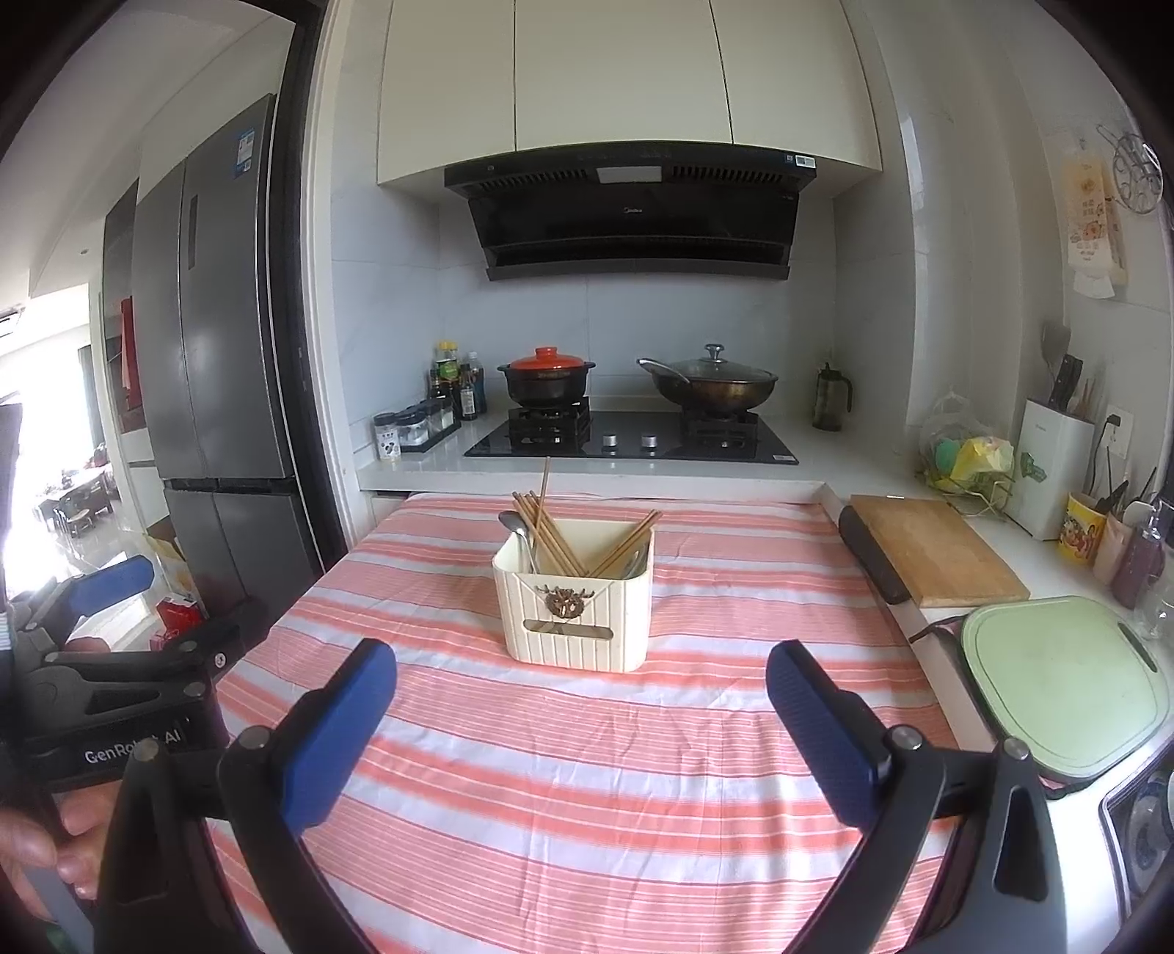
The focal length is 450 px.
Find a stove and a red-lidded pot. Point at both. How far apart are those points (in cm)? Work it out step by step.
Stove: at (632, 441), depth ≈ 105.4 cm
Red-lidded pot: at (547, 375), depth ≈ 106.2 cm
Gap in the image plane ≈ 26.0 cm
Depth gap = 106.2 − 105.4 = 0.8 cm
Straight-line distance = √(gap in the image plane² + depth gap²) = √(26.0² + 0.8²) = 26.0 cm
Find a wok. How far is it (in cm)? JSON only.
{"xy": [709, 382], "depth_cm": 94.3}
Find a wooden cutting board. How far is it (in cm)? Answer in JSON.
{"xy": [929, 551], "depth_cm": 50.6}
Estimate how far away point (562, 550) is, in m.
0.54
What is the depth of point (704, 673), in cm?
46.1
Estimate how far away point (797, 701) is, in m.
0.10
